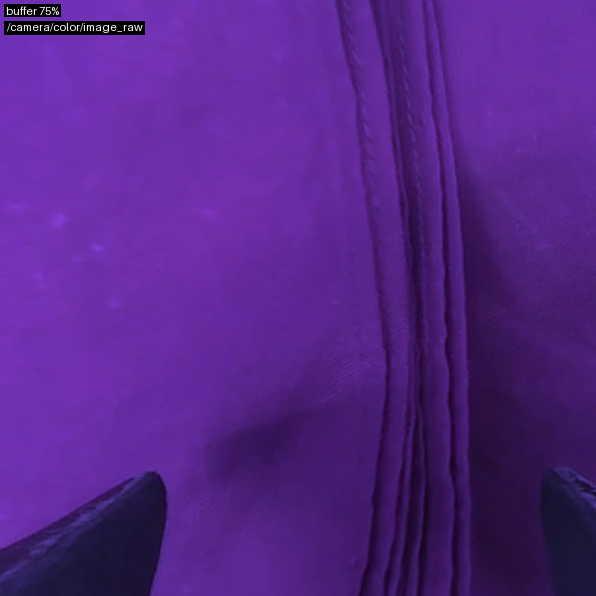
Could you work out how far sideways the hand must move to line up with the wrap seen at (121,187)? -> left: 5.6 cm
